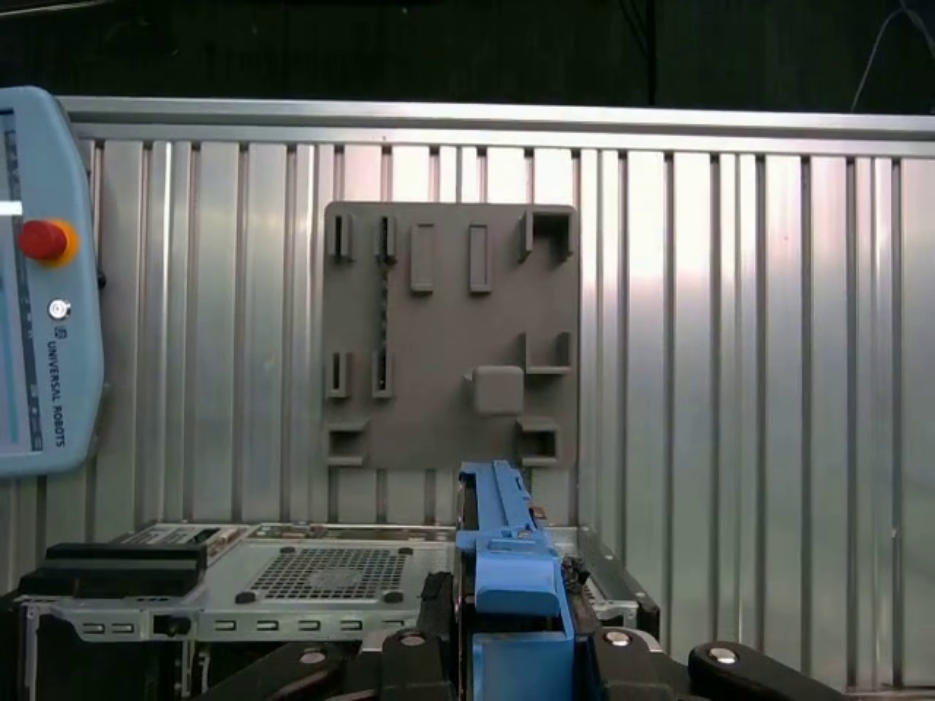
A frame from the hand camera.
1. Can you estimate how wide the grey holder block located at (494, 383) actually is?
3.0 cm.
2. Need the farther of the red button and the grey holder block located at (494, 383) from the camera.
The red button.
